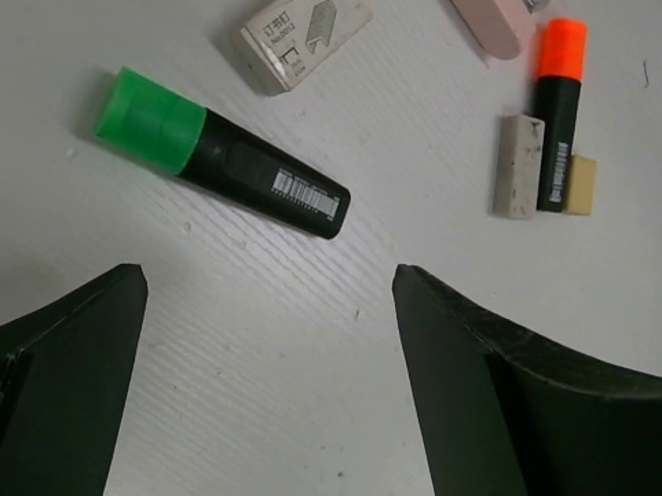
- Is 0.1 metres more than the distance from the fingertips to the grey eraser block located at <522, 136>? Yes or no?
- no
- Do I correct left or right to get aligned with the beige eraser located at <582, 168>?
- right
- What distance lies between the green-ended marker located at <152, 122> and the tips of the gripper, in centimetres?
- I estimate 6.9 centimetres.
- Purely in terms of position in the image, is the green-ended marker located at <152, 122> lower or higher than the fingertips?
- In the image, the green-ended marker located at <152, 122> appears higher than the fingertips.
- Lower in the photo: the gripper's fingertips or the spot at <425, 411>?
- The spot at <425, 411> is lower in the photo.
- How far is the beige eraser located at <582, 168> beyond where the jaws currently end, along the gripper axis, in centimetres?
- Approx. 12.9 centimetres.
